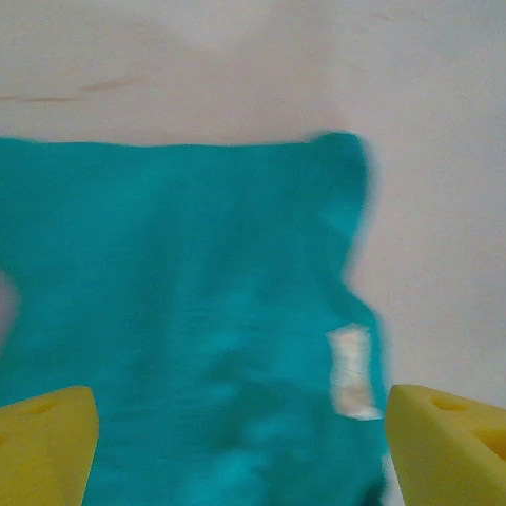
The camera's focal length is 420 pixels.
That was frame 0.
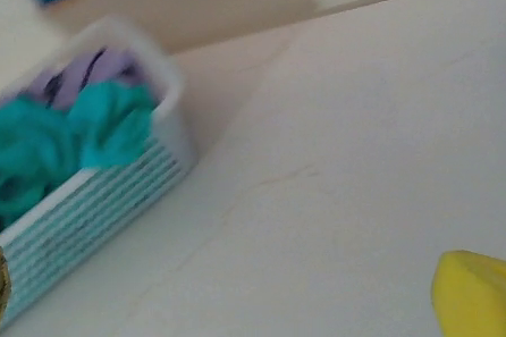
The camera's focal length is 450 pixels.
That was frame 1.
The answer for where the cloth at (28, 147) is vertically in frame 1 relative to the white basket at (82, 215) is up.
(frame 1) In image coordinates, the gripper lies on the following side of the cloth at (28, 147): right.
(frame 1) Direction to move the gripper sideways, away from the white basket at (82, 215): right.
